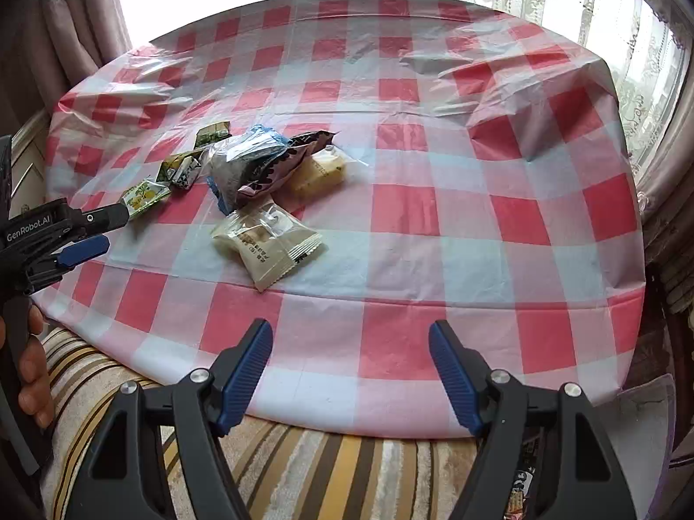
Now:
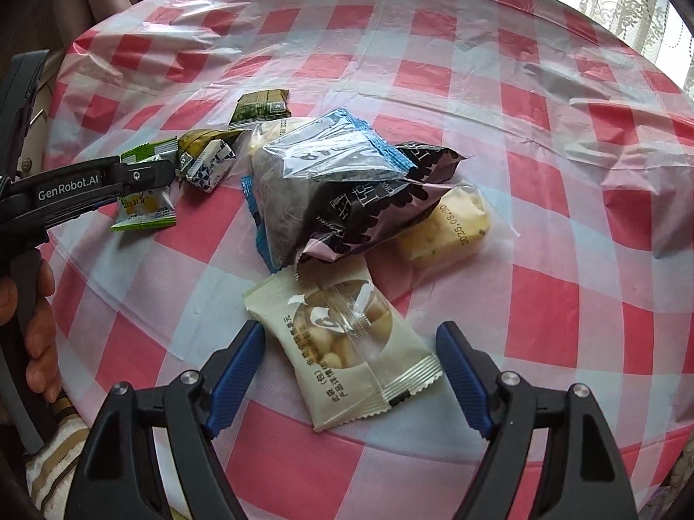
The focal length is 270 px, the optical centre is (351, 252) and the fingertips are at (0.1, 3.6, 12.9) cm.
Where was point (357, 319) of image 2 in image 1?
[269, 219]
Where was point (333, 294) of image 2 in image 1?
[256, 214]
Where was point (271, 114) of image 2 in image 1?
[220, 137]
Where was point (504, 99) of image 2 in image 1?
[381, 90]
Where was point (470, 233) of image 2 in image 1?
[329, 170]
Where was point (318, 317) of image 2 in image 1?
[250, 225]
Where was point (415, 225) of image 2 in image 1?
[293, 170]
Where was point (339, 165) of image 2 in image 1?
[254, 149]
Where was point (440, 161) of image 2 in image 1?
[319, 139]
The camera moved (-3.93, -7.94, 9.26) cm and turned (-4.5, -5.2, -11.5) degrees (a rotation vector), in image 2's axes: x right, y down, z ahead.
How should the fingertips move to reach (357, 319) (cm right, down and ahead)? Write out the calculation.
Match in image 1: (269, 219)
Lens distortion: small
Corrected for the turn = (269, 219) rotated by (4.5, 5.2, 11.5) degrees = (304, 185)
Shift in y = 185 - 319 = -134 px
Pixels from centre = 185 - 252 = -67 px
Depth = (focal length · move down - pixels from centre · move ahead) / shift = (270 · (-7.94) - (-67) · 9.26) / (-134) = (-2143.8 - (-620.42)) / (-134) = -1523.38 / (-134) = 11.4 cm
Right of the camera = (x - centre x) · depth / focal length = (357 - 351) · 11.4 / 270 = 0.3 cm
Down from the camera = (y - centre y) · depth / focal length = (319 - 252) · 11.4 / 270 = 2.8 cm
Offset = (right, down, depth) - fingertips = (0.3, 2.8, 11.4) - (0.1, 3.6, 12.9) = (0.2, -0.8, -1.5) cm
Would closing now pinch that exact spot? maybe
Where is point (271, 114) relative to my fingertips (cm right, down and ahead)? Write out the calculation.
Match in image 1: (220, 137)
Lens distortion: too large to triangulate
Depth ≈ 19.1 cm
Right of the camera ≈ -6.4 cm
Down from the camera ≈ -11.1 cm
Offset = (right, down, depth) - fingertips = (-6.4, -11.1, 19.1) - (0.1, 3.6, 12.9) = (-6.5, -14.7, 6.2) cm
Would closing now pinch that exact spot? no
